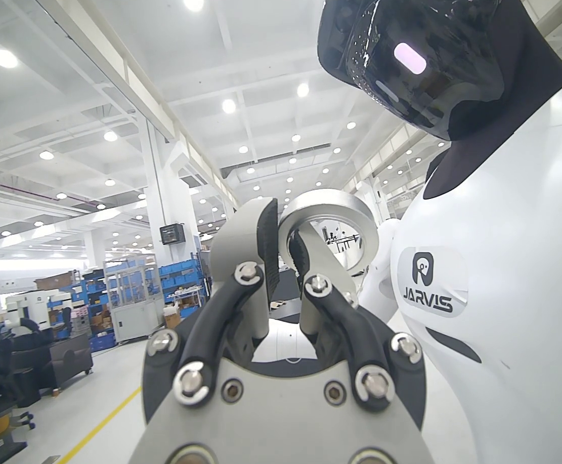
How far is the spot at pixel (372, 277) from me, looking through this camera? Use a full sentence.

The z-distance from the camera to the spot at pixel (372, 277) is 49.1 centimeters.

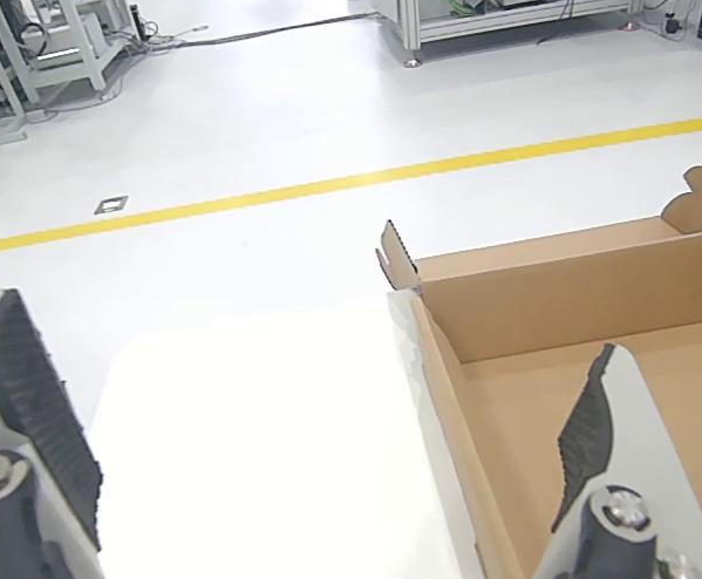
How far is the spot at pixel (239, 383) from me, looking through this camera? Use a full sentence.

The z-distance from the camera to the spot at pixel (239, 383) is 42.2 centimeters.

